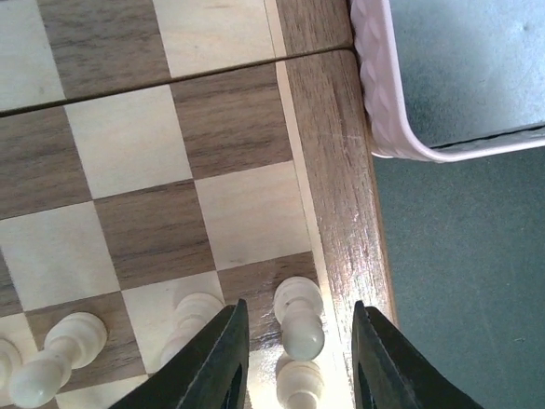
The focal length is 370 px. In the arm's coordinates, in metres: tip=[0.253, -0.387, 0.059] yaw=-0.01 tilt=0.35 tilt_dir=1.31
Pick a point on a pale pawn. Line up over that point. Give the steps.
Pale pawn: at (296, 298)
Spot straight below the gripper: (302, 324)
Offset right in the image ≈ -0.001 m
Offset up in the image ≈ 0.003 m
Image right, in the arm's axes = (cos(yaw), sin(yaw)) = (cos(-0.01), sin(-0.01)) = (1.000, -0.010)
Image up, in the arm's axes = (-sin(yaw), cos(yaw)) = (0.010, 1.000)
Move = offset right · image right + offset up · image up = -0.001 · (1.000, -0.010) + 0.003 · (0.010, 1.000) = (-0.001, 0.003) m
Target = tip + move = (0.253, -0.387) + (-0.001, 0.003) = (0.252, -0.384) m
Distance to move = √((-0.001)² + 0.003²) = 0.003 m
Lined up already (within 0.02 m)? 0.003 < 0.02, so yes
